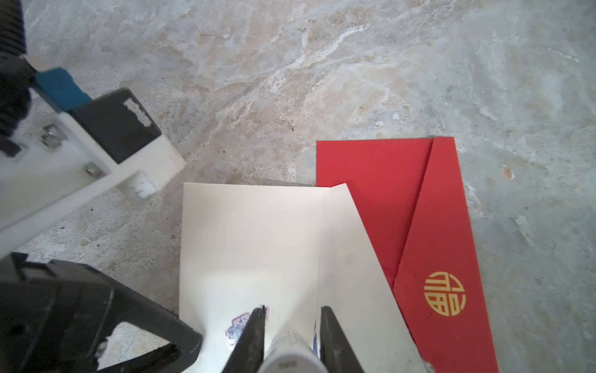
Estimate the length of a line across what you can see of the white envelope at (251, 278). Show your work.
True size ≈ 15.1 cm
Opposite edges: (180, 278), (384, 278)
Size in pixels = 384 − 180 = 204 px
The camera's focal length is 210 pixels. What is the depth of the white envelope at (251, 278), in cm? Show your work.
Depth = focal length × true size ÷ size in pixels = 210 × 15.1 ÷ 204 = 15.5 cm
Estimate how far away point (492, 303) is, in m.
0.141
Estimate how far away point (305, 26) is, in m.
0.222
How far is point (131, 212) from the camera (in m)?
0.182
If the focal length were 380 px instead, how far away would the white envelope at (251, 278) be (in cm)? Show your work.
Depth = focal length × true size ÷ size in pixels = 380 × 15.1 ÷ 204 = 28.1 cm
